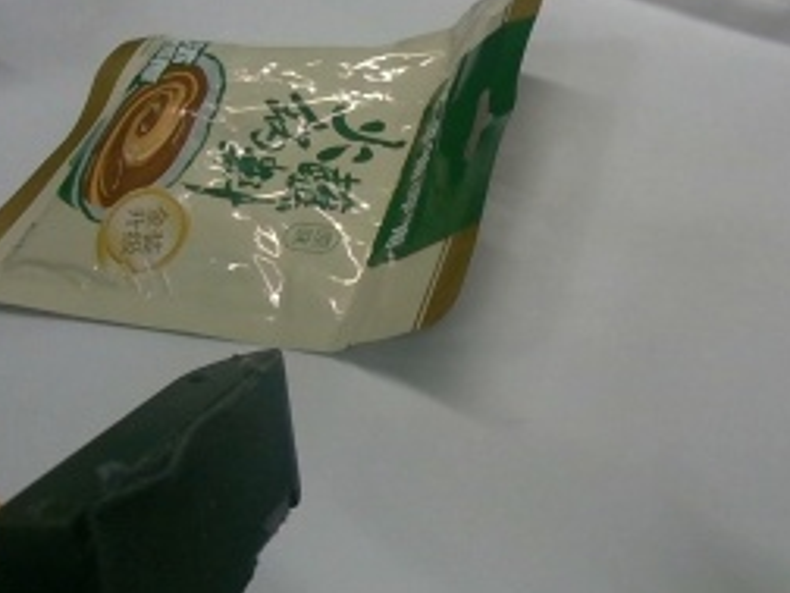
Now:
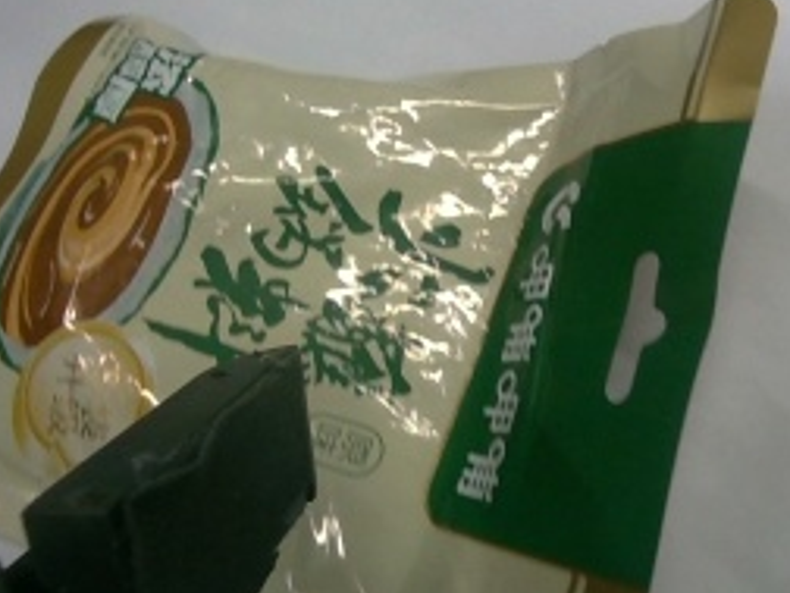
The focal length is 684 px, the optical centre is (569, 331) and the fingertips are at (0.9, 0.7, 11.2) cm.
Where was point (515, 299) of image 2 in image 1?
[417, 147]
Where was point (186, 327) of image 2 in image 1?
[210, 186]
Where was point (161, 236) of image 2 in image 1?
[191, 138]
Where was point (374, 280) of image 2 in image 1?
[330, 152]
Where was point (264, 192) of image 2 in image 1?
[258, 111]
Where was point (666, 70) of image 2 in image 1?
[497, 8]
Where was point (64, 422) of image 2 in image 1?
[131, 246]
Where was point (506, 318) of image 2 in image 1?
[413, 159]
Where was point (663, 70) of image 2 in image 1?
[495, 8]
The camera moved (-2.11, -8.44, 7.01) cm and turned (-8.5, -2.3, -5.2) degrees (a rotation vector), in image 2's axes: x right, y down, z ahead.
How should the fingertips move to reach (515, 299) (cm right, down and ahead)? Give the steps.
In image 1: (417, 147)
Lens distortion: small
Corrected for the turn = (417, 147) rotated by (8.5, 2.3, 5.2) degrees = (461, 22)
Disparity in y = 22 - 299 = -277 px
Pixels from centre = 22 - 331 = -309 px
Depth = (focal length * move down - pixels from centre * move ahead) / disparity = (684 * (-8.44) - (-309) * 7.01) / (-277) = (-5772.96 - (-2166.09)) / (-277) = -3606.87 / (-277) = 13.0 cm
Right of the camera = (x - centre x) * depth / focal length = (515 - 569) * 13.0 / 684 = -1.0 cm
Down from the camera = (y - centre y) * depth / focal length = (299 - 331) * 13.0 / 684 = -0.6 cm
Offset = (right, down, depth) - fingertips = (-1.0, -0.6, 13.0) - (0.9, 0.7, 11.2) = (-1.9, -1.3, 1.8) cm
Between the fingers? no
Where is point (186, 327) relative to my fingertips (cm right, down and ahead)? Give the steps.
In image 1: (210, 186)
Lens distortion: small
Corrected for the turn = (210, 186) rotated by (8.5, 2.3, 5.2) degrees = (248, 48)
Disparity in y = 48 - 327 = -279 px
Pixels from centre = 48 - 331 = -283 px
Depth = (focal length * move down - pixels from centre * move ahead) / disparity = (684 * (-8.44) - (-283) * 7.01) / (-279) = (-5772.96 - (-1983.83)) / (-279) = -3789.13 / (-279) = 13.6 cm
Right of the camera = (x - centre x) * depth / focal length = (186 - 569) * 13.6 / 684 = -7.6 cm
Down from the camera = (y - centre y) * depth / focal length = (327 - 331) * 13.6 / 684 = -0.1 cm
Offset = (right, down, depth) - fingertips = (-7.6, -0.1, 13.6) - (0.9, 0.7, 11.2) = (-8.5, -0.8, 2.4) cm
Between the fingers? no
